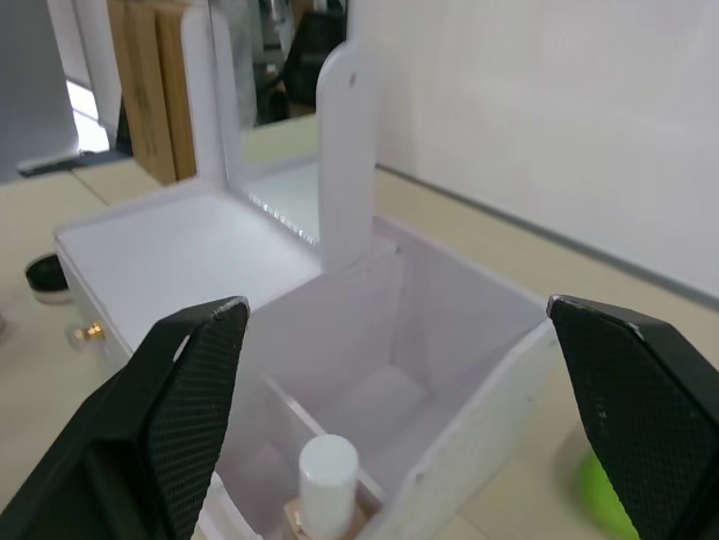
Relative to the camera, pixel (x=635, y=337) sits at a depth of 7 centimeters.
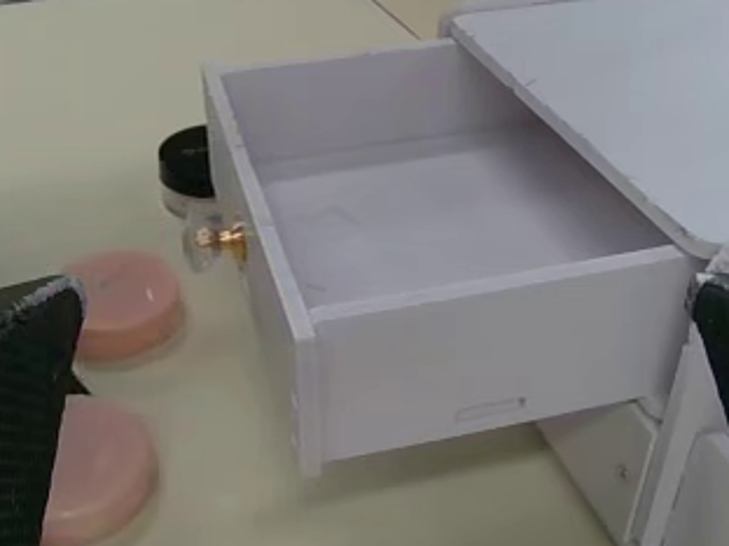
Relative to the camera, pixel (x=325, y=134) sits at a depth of 33 centimeters.
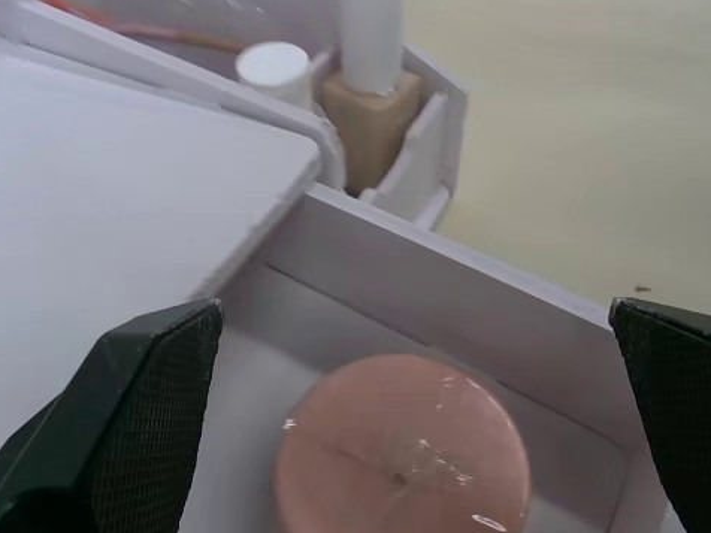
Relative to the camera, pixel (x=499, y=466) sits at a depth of 11 centimeters.
